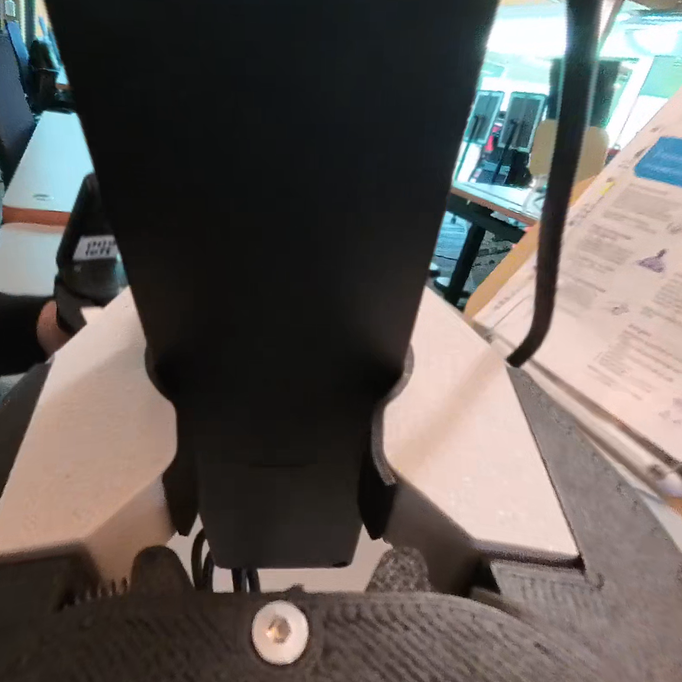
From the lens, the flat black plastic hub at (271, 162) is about 6 cm away.
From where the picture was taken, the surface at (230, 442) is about 10 cm away.
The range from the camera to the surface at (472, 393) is 9 cm.
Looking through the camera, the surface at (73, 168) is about 102 cm away.
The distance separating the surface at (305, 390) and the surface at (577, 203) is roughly 57 cm.
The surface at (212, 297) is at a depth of 7 cm.
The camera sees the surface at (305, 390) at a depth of 9 cm.
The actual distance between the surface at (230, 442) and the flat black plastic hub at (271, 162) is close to 6 cm.
